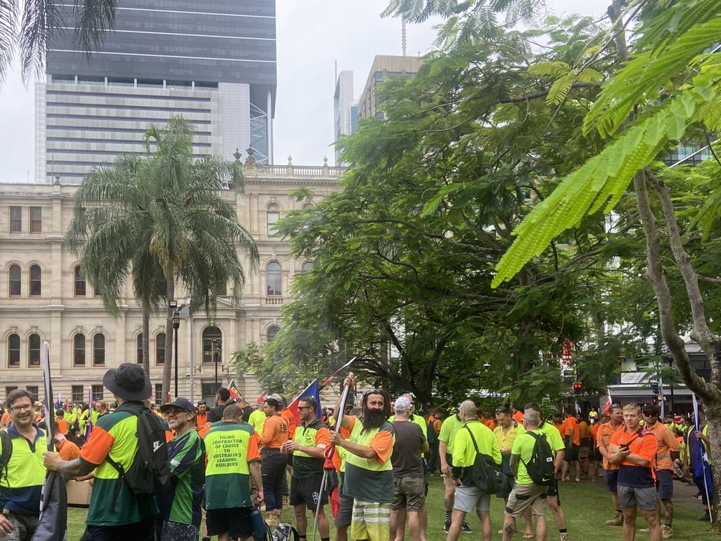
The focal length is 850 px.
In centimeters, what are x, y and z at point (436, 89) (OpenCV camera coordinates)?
(123, -292, 1385)

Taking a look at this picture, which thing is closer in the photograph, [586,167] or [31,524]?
[586,167]

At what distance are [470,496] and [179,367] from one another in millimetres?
46445

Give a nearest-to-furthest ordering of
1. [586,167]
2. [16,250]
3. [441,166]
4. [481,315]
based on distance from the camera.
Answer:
[586,167] → [441,166] → [481,315] → [16,250]

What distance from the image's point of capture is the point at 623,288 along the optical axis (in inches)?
713

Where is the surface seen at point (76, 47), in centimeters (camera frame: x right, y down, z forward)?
(-532, -418, 1593)

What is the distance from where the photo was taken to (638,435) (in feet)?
33.4

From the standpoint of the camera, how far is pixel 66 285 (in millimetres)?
54505

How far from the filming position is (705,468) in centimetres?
1451

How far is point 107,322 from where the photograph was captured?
54362mm

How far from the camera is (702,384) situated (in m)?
11.1

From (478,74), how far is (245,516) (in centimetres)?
742

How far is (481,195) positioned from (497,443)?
3634 millimetres

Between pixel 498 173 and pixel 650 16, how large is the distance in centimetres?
999

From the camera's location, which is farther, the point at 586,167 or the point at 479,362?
the point at 479,362

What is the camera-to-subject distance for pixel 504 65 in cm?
1262

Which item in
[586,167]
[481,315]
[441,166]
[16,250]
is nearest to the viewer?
[586,167]

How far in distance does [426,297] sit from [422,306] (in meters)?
0.50

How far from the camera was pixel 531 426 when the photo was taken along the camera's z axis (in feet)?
33.7

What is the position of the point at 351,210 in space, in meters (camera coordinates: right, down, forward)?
(-0.17, -1.21, 17.09)

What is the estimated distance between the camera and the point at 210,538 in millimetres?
10354

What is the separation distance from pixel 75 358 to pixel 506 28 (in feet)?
155

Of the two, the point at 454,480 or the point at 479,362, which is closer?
the point at 454,480
